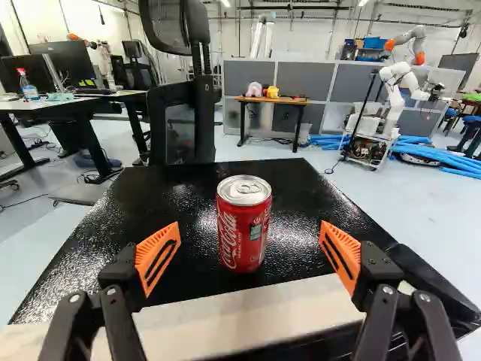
width check, the red soda can vs 3cm: is it wider
True or false? True
Looking at this photo, what's the depth of the wood-topped table? 253.8cm
The red soda can: how long? 11.5cm
quick check: the black office chair or the pale strip closer to cam? The pale strip
